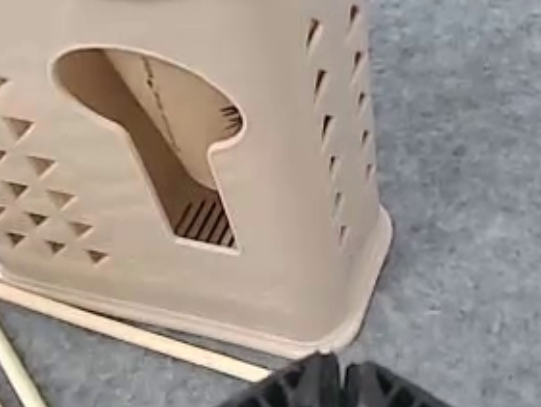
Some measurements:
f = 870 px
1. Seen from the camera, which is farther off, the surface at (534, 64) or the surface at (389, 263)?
The surface at (534, 64).
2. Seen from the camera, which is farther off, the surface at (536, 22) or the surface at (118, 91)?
The surface at (536, 22).
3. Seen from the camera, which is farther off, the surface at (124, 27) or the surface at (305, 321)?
The surface at (305, 321).
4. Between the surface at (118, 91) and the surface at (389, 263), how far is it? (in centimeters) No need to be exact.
13 cm.
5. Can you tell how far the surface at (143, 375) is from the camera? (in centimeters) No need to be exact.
31 cm.
